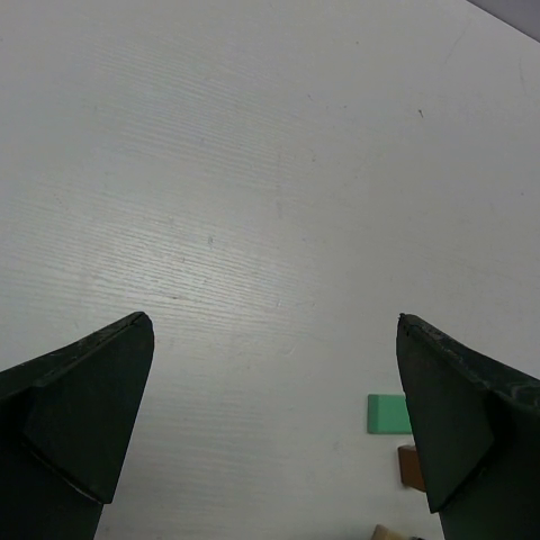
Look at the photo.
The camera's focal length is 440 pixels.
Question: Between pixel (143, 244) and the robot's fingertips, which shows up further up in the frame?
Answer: Pixel (143, 244)

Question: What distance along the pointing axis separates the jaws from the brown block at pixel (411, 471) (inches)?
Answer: 0.8 in

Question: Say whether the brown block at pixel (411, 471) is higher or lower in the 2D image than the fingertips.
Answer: Lower

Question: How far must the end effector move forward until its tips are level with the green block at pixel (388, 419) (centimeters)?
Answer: 5.5 cm

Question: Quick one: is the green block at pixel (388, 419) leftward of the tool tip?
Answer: No

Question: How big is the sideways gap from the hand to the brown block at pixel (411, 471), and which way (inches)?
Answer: 4.2 in to the right

